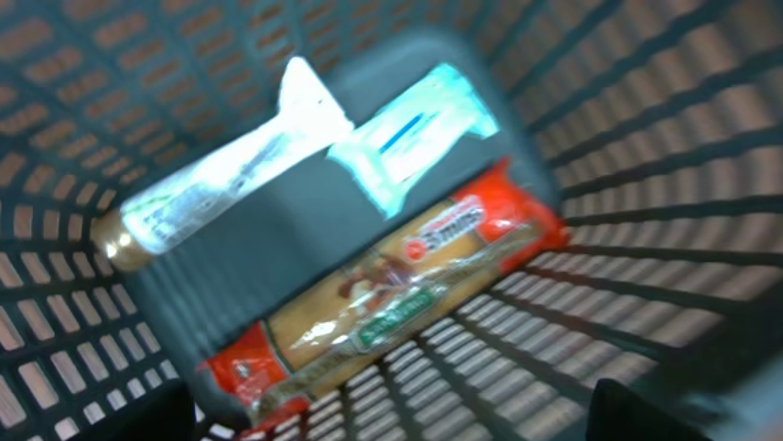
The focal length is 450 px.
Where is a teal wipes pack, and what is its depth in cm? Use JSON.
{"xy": [396, 148], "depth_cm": 36.3}
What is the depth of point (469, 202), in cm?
36.3
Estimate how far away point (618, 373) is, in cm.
19.7
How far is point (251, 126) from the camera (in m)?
0.37
